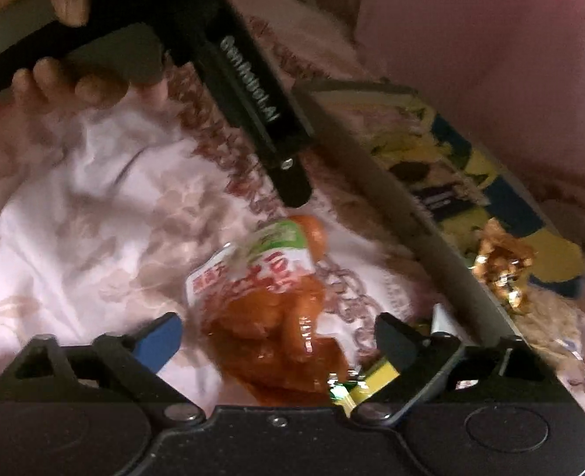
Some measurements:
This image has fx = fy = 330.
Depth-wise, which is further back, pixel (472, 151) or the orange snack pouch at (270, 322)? pixel (472, 151)
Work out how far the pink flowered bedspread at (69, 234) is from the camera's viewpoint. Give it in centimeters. ~15.1cm
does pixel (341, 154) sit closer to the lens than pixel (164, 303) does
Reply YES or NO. NO
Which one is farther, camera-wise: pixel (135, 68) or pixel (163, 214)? pixel (163, 214)
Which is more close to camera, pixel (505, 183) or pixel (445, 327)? pixel (445, 327)
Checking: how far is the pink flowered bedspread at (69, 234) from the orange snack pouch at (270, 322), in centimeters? ~12.0cm
